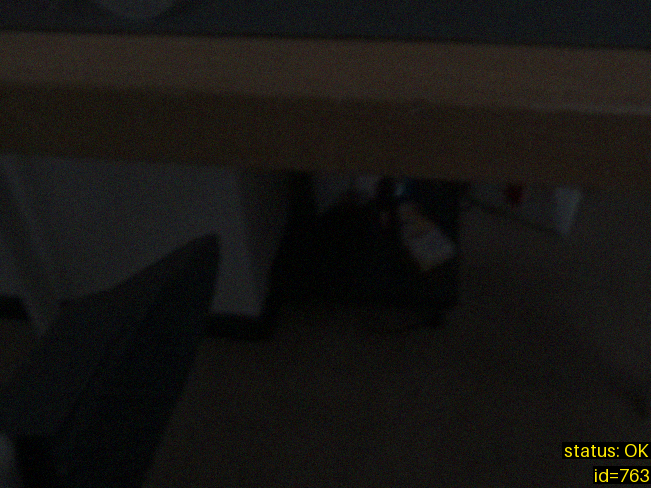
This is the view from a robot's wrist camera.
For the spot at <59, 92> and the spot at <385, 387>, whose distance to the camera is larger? the spot at <385, 387>
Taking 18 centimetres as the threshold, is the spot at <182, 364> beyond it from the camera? no
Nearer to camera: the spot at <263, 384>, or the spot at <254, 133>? the spot at <254, 133>
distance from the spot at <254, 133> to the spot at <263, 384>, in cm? around 94.4 centimetres
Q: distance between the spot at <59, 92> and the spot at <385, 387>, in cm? around 91.9 centimetres
